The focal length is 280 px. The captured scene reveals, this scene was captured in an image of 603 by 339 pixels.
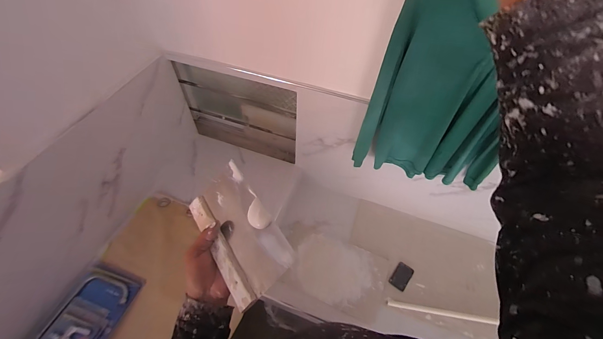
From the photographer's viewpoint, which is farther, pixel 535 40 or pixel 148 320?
pixel 148 320

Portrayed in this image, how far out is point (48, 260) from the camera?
92.9cm

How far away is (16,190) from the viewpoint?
0.776 metres

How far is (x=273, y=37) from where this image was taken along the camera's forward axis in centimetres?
112.7

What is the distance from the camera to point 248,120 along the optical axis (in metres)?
1.509

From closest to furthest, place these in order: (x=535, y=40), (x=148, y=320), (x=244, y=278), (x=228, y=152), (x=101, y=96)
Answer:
1. (x=535, y=40)
2. (x=244, y=278)
3. (x=101, y=96)
4. (x=148, y=320)
5. (x=228, y=152)

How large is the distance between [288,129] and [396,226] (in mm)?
745

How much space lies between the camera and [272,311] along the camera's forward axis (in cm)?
189.8

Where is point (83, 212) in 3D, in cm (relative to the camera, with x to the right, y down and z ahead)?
(-79.7, 15.6, 100.7)

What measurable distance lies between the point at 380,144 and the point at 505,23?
0.815m

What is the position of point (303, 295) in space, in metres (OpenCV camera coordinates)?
(0.010, 0.564, 1.234)

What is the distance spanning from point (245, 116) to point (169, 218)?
64.4 cm

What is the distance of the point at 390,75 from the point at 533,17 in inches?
23.32

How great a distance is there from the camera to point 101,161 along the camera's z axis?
1021 millimetres

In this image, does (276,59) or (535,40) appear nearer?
(535,40)

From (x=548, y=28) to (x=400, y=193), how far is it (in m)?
1.171

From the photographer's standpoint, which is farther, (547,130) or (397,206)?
(397,206)

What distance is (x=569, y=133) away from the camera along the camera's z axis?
8.83 inches

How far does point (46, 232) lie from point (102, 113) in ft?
1.414

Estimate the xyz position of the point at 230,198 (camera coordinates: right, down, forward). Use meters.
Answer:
(-0.115, 0.047, 0.443)

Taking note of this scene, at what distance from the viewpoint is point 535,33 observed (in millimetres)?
225

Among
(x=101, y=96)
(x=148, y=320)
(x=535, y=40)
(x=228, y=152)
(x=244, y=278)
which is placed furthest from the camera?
(x=228, y=152)

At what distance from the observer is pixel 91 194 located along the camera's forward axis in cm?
101.7
